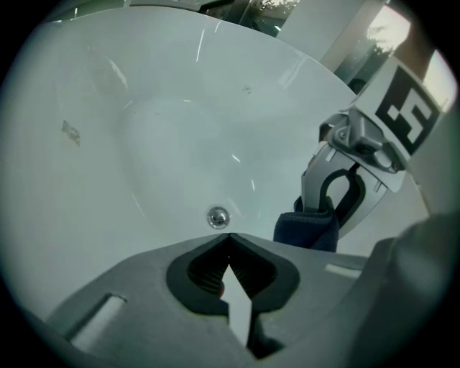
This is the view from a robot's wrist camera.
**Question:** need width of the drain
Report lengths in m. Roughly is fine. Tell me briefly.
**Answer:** About 0.07m across.

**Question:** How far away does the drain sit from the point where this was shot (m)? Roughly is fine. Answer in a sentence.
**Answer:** I'd say 0.32m.

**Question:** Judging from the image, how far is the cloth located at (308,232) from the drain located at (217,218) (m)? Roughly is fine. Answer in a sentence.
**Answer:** That's roughly 0.27m.

